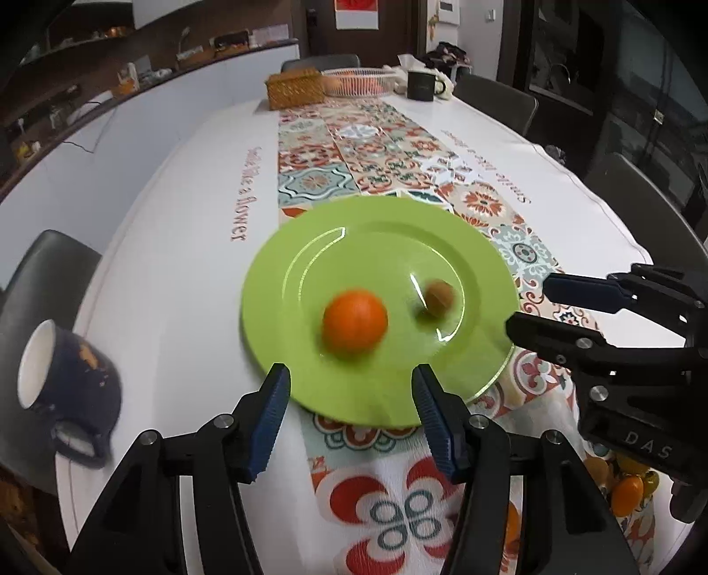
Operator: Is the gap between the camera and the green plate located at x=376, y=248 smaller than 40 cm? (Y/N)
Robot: Y
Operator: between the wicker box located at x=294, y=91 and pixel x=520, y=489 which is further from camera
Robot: The wicker box located at x=294, y=91
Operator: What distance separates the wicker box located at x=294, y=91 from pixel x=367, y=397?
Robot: About 77.7 cm
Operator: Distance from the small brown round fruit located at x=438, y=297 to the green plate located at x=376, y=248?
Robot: About 8.2 cm
